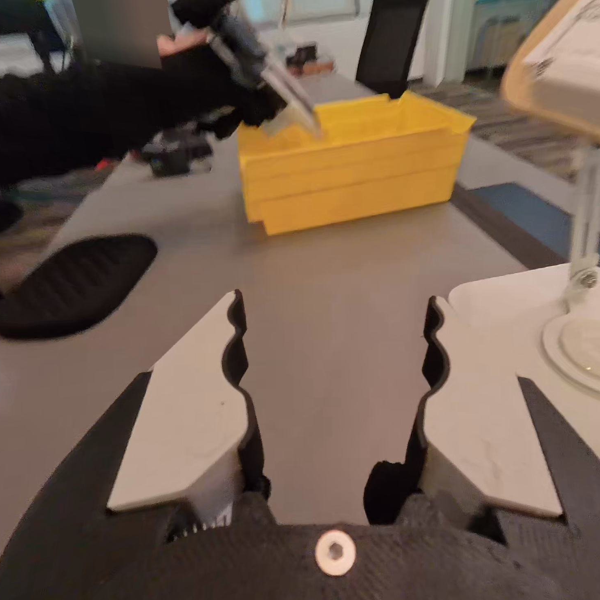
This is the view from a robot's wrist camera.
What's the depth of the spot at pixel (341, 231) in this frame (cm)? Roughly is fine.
44
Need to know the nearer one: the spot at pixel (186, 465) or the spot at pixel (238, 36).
spot at pixel (186, 465)
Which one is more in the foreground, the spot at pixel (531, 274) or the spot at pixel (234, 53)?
spot at pixel (531, 274)
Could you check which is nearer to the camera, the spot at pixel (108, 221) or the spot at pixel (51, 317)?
spot at pixel (51, 317)
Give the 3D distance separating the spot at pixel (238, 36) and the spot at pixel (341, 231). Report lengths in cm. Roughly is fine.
23
